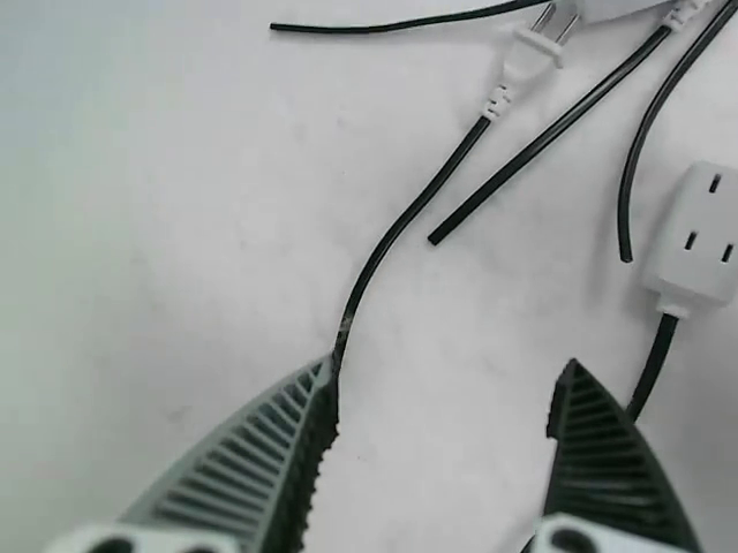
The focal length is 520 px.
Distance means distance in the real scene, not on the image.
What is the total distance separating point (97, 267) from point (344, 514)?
0.487 ft

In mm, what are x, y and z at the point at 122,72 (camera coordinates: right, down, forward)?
(-105, -88, 235)

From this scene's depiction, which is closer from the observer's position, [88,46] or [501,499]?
[501,499]

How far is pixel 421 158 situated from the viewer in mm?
206

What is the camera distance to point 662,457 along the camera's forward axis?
183mm

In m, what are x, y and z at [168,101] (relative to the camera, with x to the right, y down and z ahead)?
(-0.082, -0.073, 0.230)

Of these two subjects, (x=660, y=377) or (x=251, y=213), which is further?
(x=251, y=213)

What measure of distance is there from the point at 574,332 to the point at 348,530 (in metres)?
0.113

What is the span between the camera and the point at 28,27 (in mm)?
246

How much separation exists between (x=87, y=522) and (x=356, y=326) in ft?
0.479

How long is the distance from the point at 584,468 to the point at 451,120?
5.74 inches

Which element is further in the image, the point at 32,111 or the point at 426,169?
the point at 32,111

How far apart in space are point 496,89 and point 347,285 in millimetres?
95

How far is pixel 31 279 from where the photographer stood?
0.789 feet

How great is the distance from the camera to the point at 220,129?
0.224 metres

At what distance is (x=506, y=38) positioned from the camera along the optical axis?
202 millimetres

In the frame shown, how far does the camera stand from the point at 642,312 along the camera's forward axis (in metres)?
0.187

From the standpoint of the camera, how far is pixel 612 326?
0.619ft

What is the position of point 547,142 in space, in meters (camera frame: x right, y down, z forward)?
(0.070, -0.047, 0.194)

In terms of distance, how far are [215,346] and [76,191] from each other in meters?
0.097

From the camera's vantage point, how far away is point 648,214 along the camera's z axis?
0.619ft
